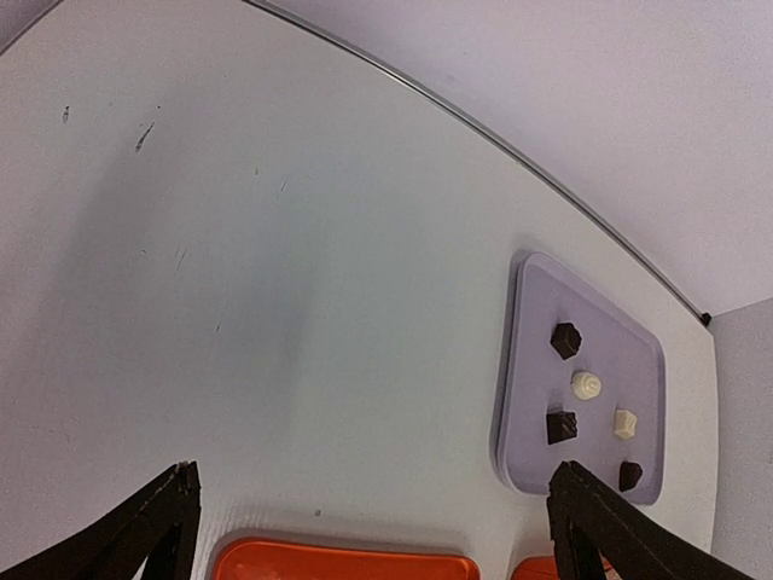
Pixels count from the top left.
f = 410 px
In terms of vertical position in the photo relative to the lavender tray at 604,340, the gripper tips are further down.
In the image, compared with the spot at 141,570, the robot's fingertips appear higher.
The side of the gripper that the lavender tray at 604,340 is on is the right.
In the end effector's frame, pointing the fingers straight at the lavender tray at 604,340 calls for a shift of 9.9 inches to the right and 5.6 inches down.
